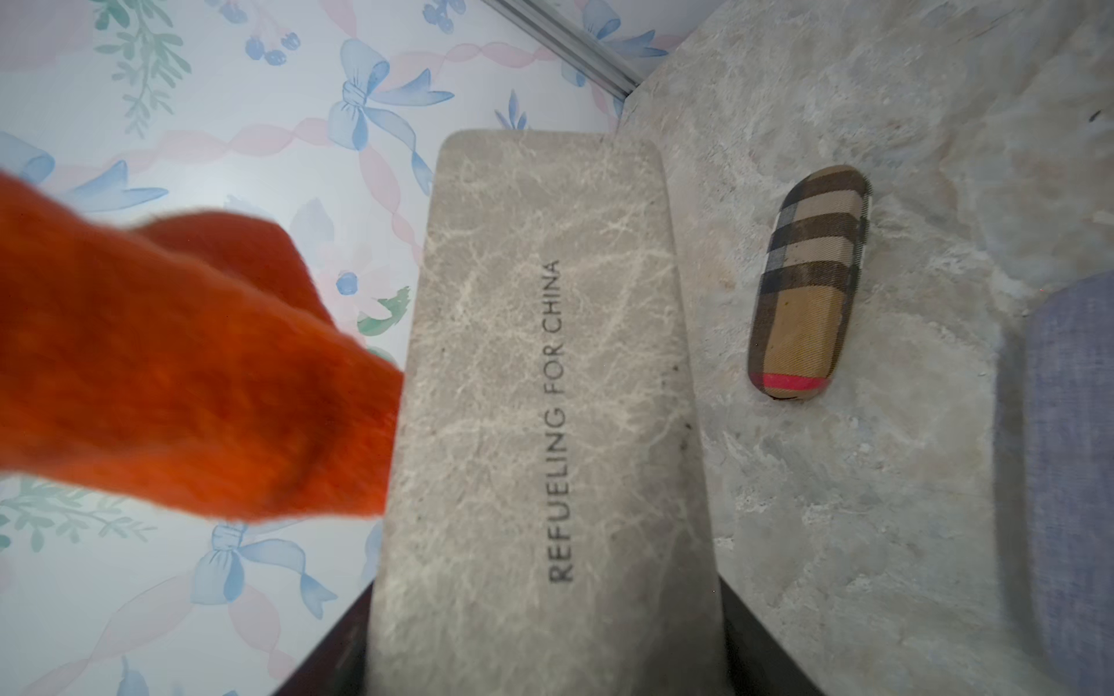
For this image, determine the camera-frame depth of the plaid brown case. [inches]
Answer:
about 10.5 inches
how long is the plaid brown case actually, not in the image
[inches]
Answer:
about 6.3 inches
